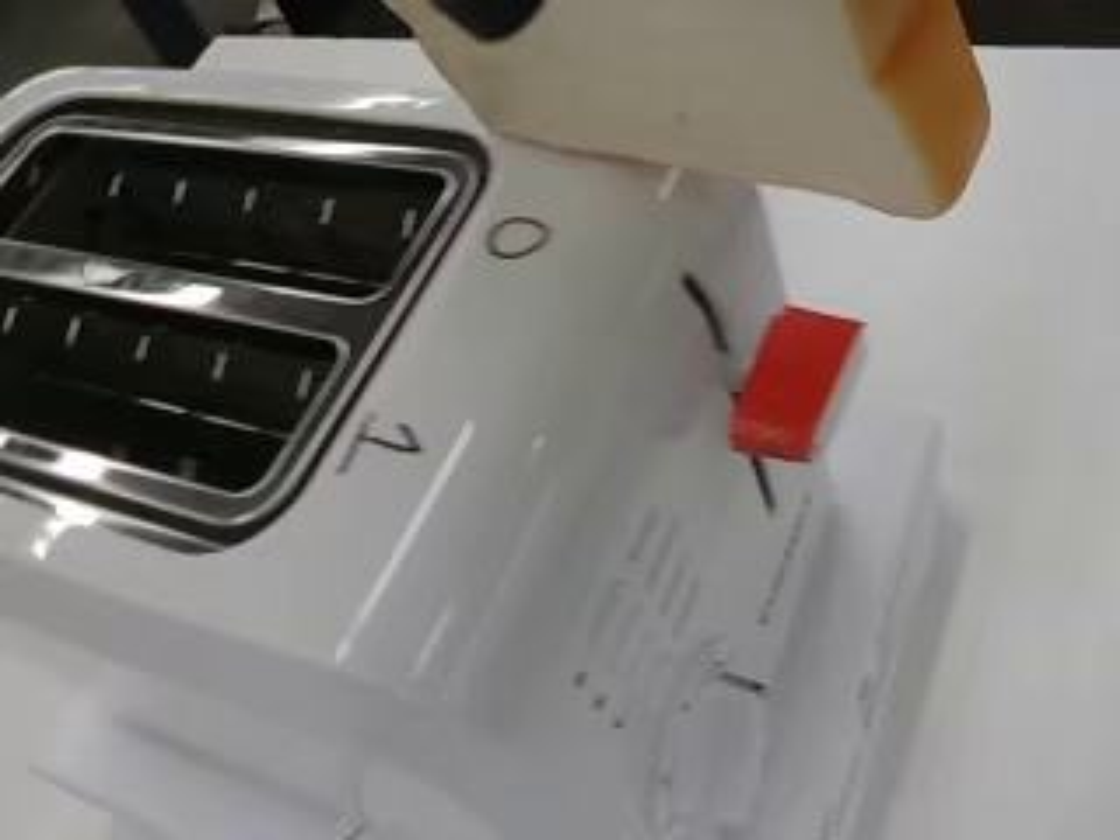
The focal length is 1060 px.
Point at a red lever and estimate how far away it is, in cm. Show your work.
Position in the image: (796, 379)
Opposite edges: (761, 457), (823, 316)
Span in pixels = √((823 - 761)² + (457 - 316)²) = 154 px
Physical span ≈ 3.5 cm
Depth = focal length · physical span / span in pixels = 1060 · 3.5 / 154 = 24.1 cm
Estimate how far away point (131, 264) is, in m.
0.254
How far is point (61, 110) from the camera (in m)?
0.300
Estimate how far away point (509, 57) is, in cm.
20.8
